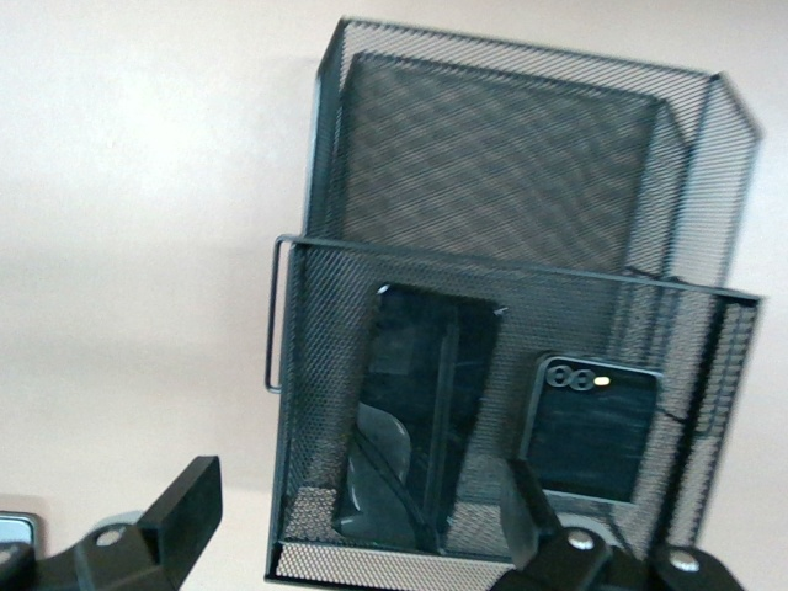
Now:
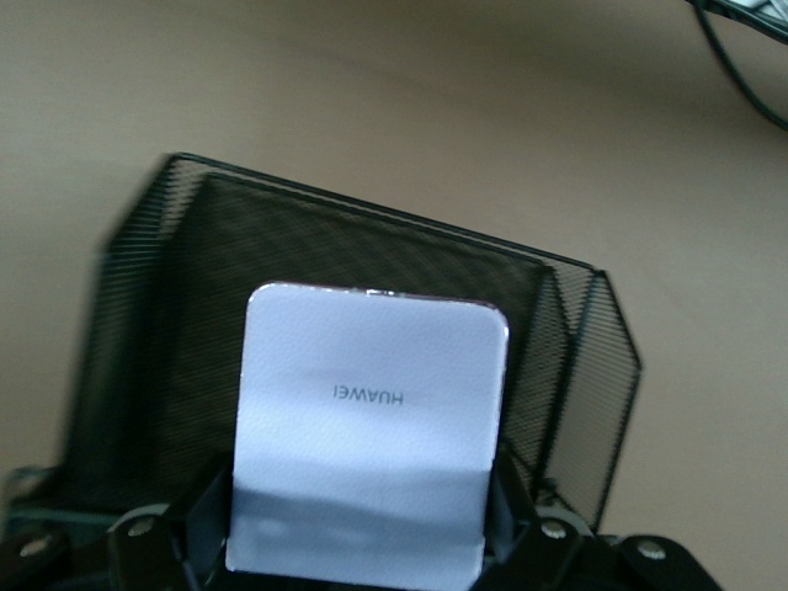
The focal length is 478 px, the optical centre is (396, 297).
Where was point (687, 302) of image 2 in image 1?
out of view
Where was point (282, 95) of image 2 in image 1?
out of view
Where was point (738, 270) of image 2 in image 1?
out of view
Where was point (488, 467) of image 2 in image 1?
moved
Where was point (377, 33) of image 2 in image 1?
out of view
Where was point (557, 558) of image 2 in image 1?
on the gripper
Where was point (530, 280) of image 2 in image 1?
[643, 114]
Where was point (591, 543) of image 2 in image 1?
on the gripper
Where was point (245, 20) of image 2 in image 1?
out of view
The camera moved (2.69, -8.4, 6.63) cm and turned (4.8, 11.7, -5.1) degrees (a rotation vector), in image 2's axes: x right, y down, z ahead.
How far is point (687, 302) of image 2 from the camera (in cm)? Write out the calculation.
Same point in image 1: out of view, so can't triangulate
Estimated depth ≈ 37.9 cm
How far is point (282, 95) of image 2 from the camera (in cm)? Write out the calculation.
Same point in image 1: out of view, so can't triangulate
Estimated depth ≈ 30.4 cm
